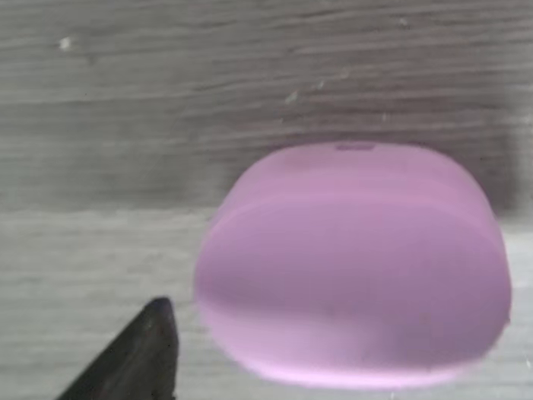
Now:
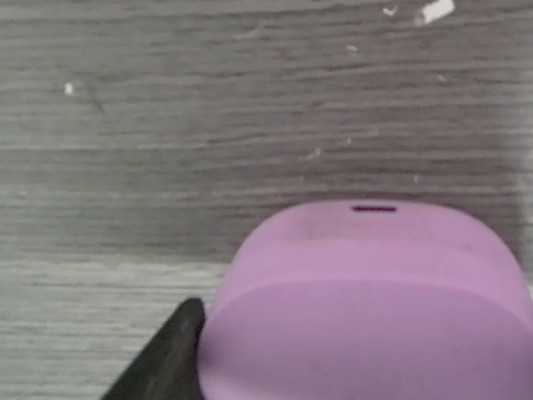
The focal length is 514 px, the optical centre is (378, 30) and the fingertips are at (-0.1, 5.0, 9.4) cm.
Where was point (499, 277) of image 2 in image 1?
[466, 199]
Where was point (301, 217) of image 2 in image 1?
[286, 156]
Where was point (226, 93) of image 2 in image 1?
[209, 42]
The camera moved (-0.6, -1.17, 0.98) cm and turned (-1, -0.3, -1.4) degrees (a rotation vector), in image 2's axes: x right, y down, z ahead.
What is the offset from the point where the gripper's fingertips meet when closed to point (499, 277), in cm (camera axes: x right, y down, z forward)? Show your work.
Same point in image 1: (466, 199)
Lens distortion: small
With the camera's turn undone = (466, 199) rotated by (1, 0.3, 1.4) degrees = (464, 191)
Disparity in y = 191 - 277 = -86 px
Pixels from centre = 191 - 30 = 161 px
Depth = (focal length * move down - pixels from centre * move ahead) / disparity = (514 * (-1.17) - 161 * 0.98) / (-86) = (-601.38 - 157.78) / (-86) = -759.16 / (-86) = 8.8 cm
Right of the camera: about 2.1 cm
Down from the camera: about 4.0 cm
From the fingertips = (right, down, depth) - fingertips = (2.1, 4.0, 8.8) - (-0.1, 5.0, 9.4) = (2.2, -1.0, -0.6) cm
Would closing now pinch that exact spot? maybe
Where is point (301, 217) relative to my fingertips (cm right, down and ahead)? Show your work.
Same point in image 1: (286, 156)
Lens distortion: small
With the camera's turn undone = (286, 156) rotated by (1, 0.3, 1.4) degrees = (286, 144)
Disparity in y = 144 - 217 = -73 px
Pixels from centre = 144 - 30 = 114 px
Depth = (focal length * move down - pixels from centre * move ahead) / disparity = (514 * (-1.17) - 114 * 0.98) / (-73) = (-601.38 - 111.72) / (-73) = -713.1 / (-73) = 9.8 cm
Right of the camera: about -1.5 cm
Down from the camera: about 3.3 cm
From the fingertips = (right, down, depth) - fingertips = (-1.5, 3.3, 9.8) - (-0.1, 5.0, 9.4) = (-1.4, -1.7, 0.4) cm
Would closing now pinch that exact spot? maybe
